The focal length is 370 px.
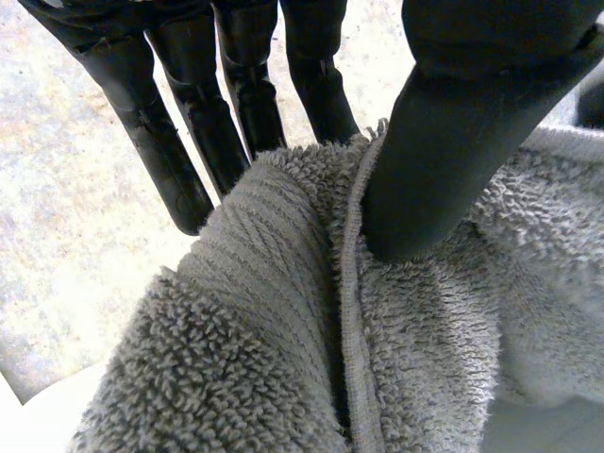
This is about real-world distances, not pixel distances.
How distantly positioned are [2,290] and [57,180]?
0.199 meters

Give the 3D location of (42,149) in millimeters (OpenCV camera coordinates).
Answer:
(-417, -129, 589)

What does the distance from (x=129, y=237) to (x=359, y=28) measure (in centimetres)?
59.0

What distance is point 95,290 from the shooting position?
2.101ft

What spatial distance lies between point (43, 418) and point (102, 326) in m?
0.161

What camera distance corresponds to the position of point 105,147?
617 mm

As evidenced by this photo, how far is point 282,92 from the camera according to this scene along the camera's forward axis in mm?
699

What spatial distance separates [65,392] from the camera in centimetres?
58.8

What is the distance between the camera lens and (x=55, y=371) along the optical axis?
0.637 metres

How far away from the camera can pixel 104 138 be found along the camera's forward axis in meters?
0.614

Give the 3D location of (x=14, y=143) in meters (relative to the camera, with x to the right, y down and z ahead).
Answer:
(-0.453, -0.135, 0.577)

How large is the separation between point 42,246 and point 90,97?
25.8 cm

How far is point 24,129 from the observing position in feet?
1.896

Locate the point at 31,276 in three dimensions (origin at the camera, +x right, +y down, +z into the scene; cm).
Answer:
(-44.9, 7.7, 60.8)

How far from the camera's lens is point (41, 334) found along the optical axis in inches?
24.55

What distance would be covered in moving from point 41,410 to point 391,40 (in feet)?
2.954

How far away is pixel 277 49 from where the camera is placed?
68.6 centimetres

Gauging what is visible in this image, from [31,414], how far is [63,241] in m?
0.268
